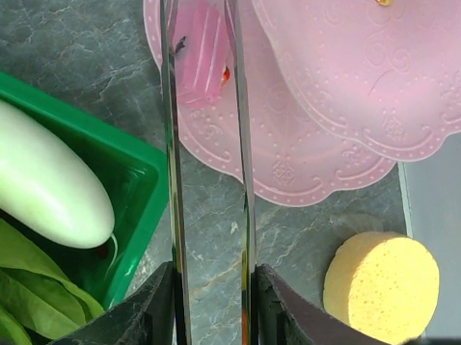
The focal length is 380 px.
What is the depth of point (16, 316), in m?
0.213
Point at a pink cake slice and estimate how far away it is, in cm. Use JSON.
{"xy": [200, 63], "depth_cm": 27.0}
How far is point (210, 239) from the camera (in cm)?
32.0
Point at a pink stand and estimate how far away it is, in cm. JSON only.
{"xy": [376, 82], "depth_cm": 23.0}
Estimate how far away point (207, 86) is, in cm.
27.9
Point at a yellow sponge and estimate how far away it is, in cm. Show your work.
Position in the image: (383, 284)
Opposite edges: (332, 258), (435, 309)
Size in the image = sqrt((435 - 332)^2 + (309 - 258)^2) = 115 px
Real size ≈ 11.1 cm
Distance = focal length * real size / size in the image = 380 * 11.1 / 115 = 36.7 cm
